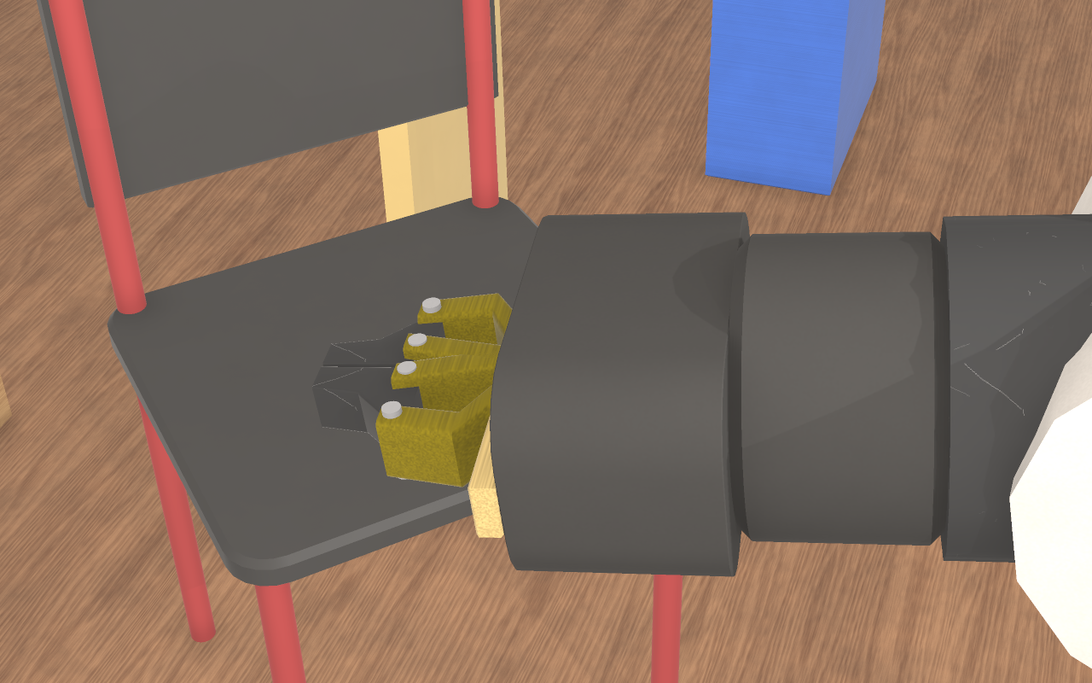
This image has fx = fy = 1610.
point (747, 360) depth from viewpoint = 333 millimetres
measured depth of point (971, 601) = 1850 millimetres
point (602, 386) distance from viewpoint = 331 millimetres
